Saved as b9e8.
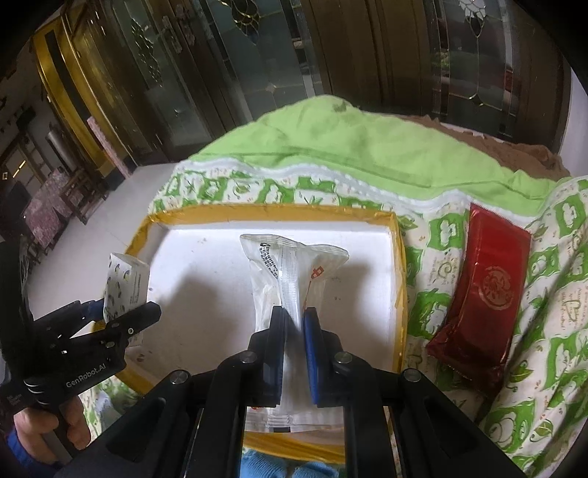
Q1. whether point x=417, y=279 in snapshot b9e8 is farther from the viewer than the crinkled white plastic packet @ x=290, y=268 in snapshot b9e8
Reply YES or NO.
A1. YES

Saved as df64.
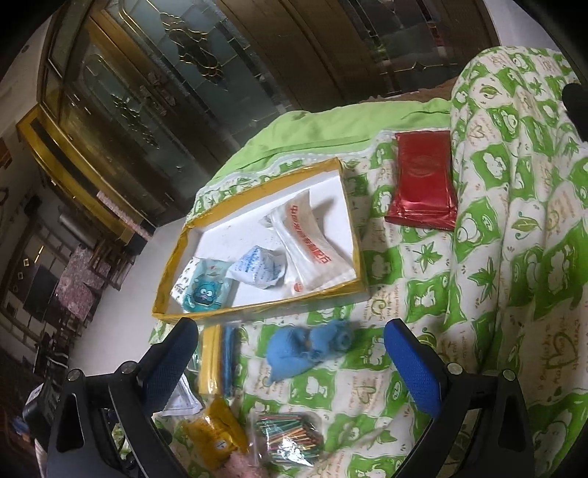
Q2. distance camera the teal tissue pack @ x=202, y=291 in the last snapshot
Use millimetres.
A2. About 273 mm from the camera.

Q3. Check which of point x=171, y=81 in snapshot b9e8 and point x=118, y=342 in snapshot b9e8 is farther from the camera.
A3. Point x=171, y=81 in snapshot b9e8 is more distant.

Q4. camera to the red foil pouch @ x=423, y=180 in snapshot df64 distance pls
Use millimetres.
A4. I'd say 197 mm.

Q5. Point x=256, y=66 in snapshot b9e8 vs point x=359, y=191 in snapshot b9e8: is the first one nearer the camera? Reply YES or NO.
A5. NO

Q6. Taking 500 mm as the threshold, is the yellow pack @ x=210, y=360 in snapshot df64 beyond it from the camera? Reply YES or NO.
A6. NO

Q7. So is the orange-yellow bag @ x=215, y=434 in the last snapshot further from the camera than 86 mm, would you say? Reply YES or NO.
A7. YES

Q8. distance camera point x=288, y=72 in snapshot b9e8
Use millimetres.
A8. It's 714 mm away.

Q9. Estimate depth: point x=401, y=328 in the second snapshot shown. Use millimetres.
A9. 93 mm from the camera.

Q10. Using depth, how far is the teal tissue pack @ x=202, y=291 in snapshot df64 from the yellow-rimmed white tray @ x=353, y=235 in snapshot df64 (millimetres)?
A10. They're about 199 mm apart.

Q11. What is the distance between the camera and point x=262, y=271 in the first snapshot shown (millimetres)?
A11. I'd say 139 mm.

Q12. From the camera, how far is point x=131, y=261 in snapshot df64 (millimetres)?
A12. It's roughly 2241 mm from the lens.

